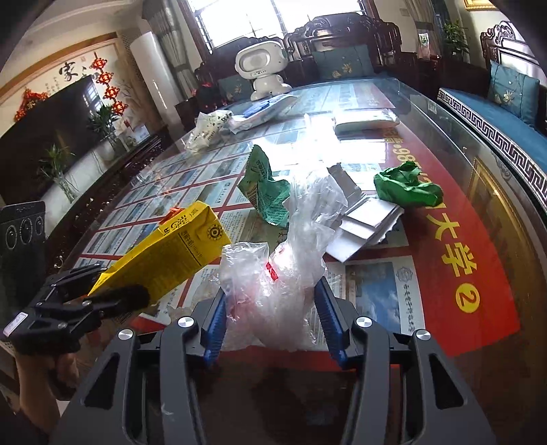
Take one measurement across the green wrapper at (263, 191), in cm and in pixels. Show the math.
Physical size ~ 4.1 cm
Edge pixels: (251, 202), (279, 180)
Size in pixels = sqrt((279 - 251)**2 + (202 - 180)**2) = 36 px
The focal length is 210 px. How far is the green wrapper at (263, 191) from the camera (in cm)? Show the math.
Depth = focal length * physical size / size in pixels = 210 * 4.1 / 36 = 23.9 cm
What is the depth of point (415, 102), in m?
0.40
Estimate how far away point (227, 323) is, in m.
0.10
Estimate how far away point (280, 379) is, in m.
0.11
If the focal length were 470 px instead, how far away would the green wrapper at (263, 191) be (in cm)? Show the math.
Depth = focal length * physical size / size in pixels = 470 * 4.1 / 36 = 53.5 cm
